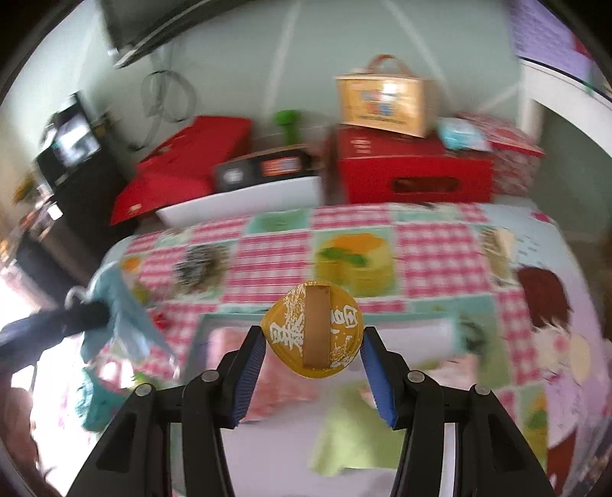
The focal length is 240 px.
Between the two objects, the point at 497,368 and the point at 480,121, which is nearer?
the point at 497,368

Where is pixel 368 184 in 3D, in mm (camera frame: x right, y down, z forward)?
(111, -161, 414)

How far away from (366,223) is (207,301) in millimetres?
261

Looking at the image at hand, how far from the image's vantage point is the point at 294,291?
4.77 inches

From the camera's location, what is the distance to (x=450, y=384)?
15.3cm

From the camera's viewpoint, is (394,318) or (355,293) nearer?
(394,318)

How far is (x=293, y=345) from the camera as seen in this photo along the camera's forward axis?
10.9cm

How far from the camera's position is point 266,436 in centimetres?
19.0

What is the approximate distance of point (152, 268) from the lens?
0.40 meters

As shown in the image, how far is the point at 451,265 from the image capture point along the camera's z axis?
0.26m

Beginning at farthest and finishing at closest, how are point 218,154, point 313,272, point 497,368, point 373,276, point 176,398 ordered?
point 218,154
point 313,272
point 373,276
point 497,368
point 176,398

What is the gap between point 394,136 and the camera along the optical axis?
0.44 meters

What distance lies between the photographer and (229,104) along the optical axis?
20.94 inches

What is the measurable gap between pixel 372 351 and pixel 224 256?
31.9 centimetres

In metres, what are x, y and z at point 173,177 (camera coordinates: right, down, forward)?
(-0.294, -0.200, 0.418)

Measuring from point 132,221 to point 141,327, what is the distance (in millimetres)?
814

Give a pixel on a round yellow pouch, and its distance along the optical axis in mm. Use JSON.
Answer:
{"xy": [312, 329], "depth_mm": 111}

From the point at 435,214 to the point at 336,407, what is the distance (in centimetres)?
30.3
